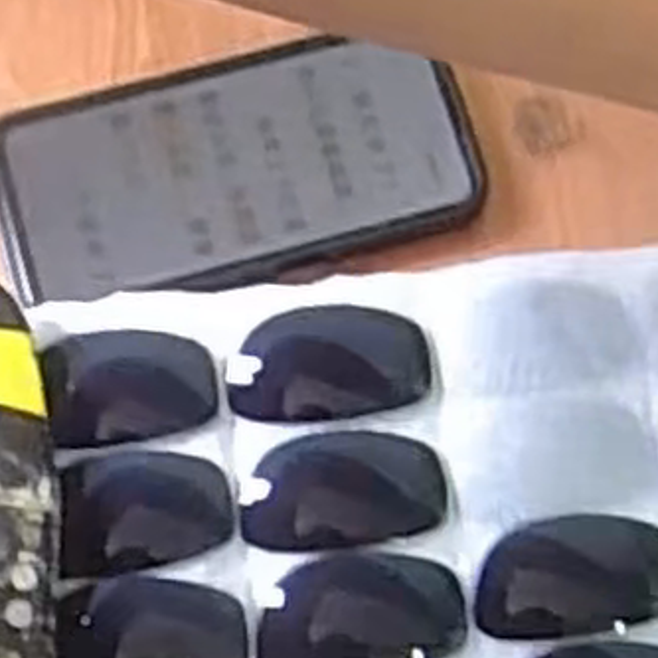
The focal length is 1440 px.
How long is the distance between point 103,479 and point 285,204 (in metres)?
0.135

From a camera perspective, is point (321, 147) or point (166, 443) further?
point (321, 147)

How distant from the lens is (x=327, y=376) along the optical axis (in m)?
0.427

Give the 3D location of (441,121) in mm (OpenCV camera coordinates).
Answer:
(39, -71, 505)

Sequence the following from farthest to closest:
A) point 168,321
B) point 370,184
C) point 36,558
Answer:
1. point 370,184
2. point 168,321
3. point 36,558

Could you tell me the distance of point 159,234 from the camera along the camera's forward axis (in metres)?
0.505

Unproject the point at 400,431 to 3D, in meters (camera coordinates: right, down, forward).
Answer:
(0.019, 0.028, 0.395)

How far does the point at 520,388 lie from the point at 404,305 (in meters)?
0.040

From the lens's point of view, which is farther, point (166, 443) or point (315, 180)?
point (315, 180)

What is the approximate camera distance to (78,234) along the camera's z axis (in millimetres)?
508

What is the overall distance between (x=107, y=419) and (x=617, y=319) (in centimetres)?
14.7

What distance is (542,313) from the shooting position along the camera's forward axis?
15.88 inches

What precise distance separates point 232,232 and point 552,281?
0.138 m

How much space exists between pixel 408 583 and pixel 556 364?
74 mm

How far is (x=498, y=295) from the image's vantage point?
40.5cm

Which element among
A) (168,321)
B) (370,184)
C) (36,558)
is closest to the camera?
(36,558)

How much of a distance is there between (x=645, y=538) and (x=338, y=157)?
0.614ft

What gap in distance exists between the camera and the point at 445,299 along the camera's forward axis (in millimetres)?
405

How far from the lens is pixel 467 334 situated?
40.3 centimetres

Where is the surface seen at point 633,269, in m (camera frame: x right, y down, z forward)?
(0.085, -0.017, 0.404)

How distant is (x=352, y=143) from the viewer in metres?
0.512

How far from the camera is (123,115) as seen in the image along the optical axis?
0.518 meters

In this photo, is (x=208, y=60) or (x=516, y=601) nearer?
(x=516, y=601)
